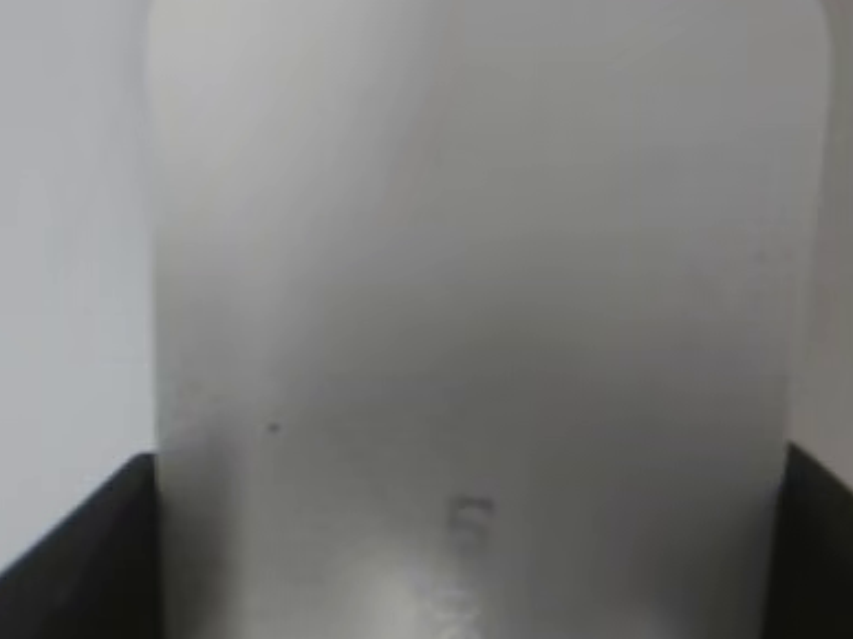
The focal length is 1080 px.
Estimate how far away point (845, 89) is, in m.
0.18
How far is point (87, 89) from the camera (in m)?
0.18
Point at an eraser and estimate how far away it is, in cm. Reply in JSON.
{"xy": [479, 291], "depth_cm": 10.8}
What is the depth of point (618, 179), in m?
0.10
